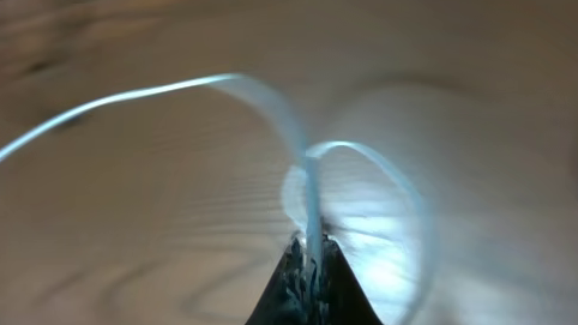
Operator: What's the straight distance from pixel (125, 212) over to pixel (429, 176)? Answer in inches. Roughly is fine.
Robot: Estimated: 10 in.
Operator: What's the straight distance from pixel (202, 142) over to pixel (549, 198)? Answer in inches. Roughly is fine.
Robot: Estimated: 9 in.
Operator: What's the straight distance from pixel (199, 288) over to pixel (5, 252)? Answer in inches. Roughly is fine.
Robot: Estimated: 9 in.
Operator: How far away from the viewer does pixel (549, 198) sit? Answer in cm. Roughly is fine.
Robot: Looks like 22 cm.
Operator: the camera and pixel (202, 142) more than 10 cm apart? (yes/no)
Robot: Yes
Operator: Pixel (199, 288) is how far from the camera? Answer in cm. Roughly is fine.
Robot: Around 33 cm.
